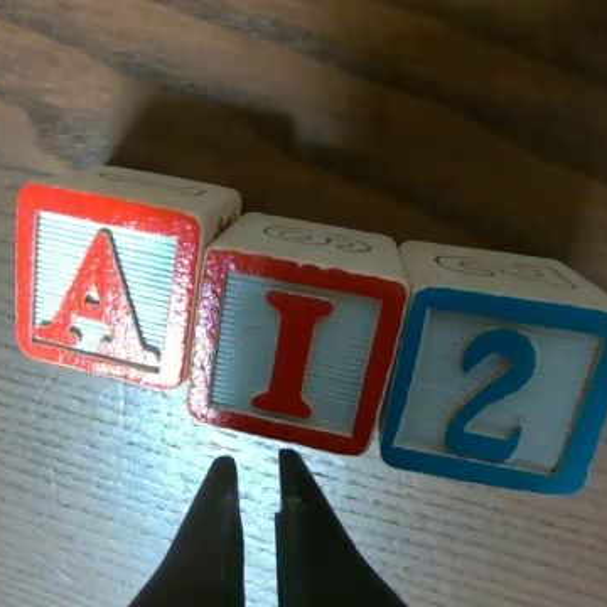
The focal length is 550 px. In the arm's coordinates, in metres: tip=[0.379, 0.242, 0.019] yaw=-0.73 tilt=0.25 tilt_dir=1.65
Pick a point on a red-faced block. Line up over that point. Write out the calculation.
Red-faced block: at (306, 284)
Going straight down, the gripper lands at: (266, 427)
Gap right in the picture ≈ 0.011 m
Gap up in the picture ≈ 0.040 m
Picture right, in the arm's axes = (cos(yaw), sin(yaw)) = (cos(-0.73), sin(-0.73)) = (0.745, -0.667)
Picture up, in the arm's axes = (-sin(yaw), cos(yaw)) = (0.667, 0.745)
Move = gap right × picture right + gap up × picture up = 0.011 × (0.745, -0.667) + 0.040 × (0.667, 0.745) = (0.035, 0.022) m
Target = tip + move = (0.379, 0.242) + (0.035, 0.022) = (0.414, 0.264) m
Distance to move = √(0.035² + 0.022²) = 0.041 m
Lined up already (within 0.02 m)? 0.041 ≥ 0.02, so no
